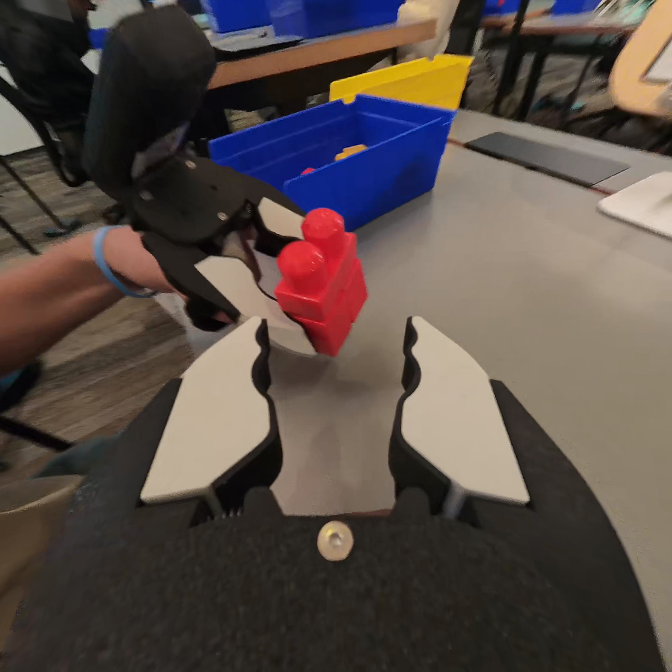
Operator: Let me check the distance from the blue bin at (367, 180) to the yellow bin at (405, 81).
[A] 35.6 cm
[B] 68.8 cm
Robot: A
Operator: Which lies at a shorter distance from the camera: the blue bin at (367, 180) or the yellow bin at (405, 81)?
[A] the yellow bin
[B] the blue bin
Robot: B
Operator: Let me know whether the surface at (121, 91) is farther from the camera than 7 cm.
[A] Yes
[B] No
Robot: A
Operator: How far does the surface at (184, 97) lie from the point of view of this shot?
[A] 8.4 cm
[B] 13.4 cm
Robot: B
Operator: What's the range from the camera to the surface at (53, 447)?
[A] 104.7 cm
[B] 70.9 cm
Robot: B
